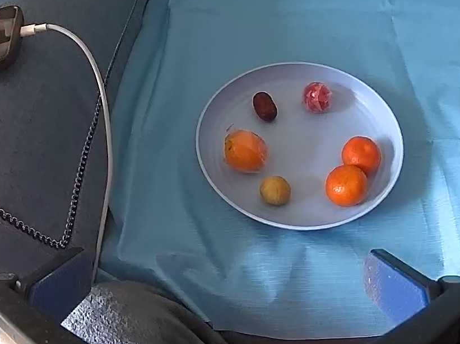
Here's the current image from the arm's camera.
Should a person facing the camera turn left to look at the white plate seen at 303,142?

yes

If I add a logo on one half, which half keeps it off the part of the white plate seen at 303,142, left or right?

left

